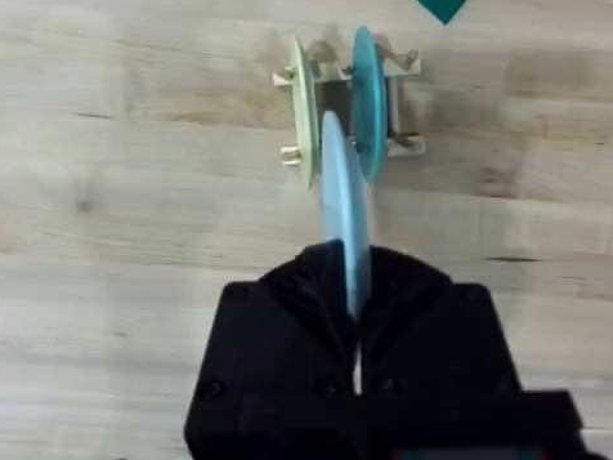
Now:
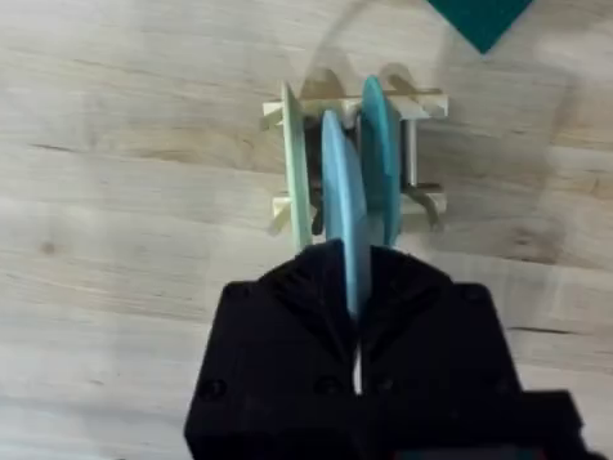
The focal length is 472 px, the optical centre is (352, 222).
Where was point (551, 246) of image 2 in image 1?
[514, 183]
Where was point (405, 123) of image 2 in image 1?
[388, 80]
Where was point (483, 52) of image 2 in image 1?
[445, 23]
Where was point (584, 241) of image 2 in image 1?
[540, 177]
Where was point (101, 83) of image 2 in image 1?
[138, 59]
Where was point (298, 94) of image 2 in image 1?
[300, 62]
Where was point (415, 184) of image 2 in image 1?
[399, 132]
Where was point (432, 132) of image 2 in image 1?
[410, 88]
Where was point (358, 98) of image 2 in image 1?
[349, 61]
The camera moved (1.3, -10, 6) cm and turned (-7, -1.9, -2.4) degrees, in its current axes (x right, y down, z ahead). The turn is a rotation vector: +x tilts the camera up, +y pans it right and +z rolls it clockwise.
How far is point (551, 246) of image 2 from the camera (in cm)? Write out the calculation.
In image 1: (514, 183)
Lens distortion: small
Without the rotation = (514, 183) rotated by (7, 1.9, 2.4) degrees = (537, 131)
Disparity in y = 131 - 246 = -115 px
Pixels from centre = 131 - 222 = -91 px
Depth = (focal length * move down - pixels from centre * move ahead) / disparity = (472 * (-10) - (-91) * 6) / (-115) = (-4720 - (-546)) / (-115) = -4174 / (-115) = 36.3 cm
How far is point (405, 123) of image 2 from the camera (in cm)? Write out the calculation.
In image 1: (388, 80)
Lens distortion: small
Without the rotation = (388, 80) rotated by (7, 1.9, 2.4) degrees = (413, 16)
Disparity in y = 16 - 123 = -107 px
Pixels from centre = 16 - 222 = -206 px
Depth = (focal length * move down - pixels from centre * move ahead) / disparity = (472 * (-10) - (-206) * 6) / (-107) = (-4720 - (-1236)) / (-107) = -3484 / (-107) = 32.6 cm
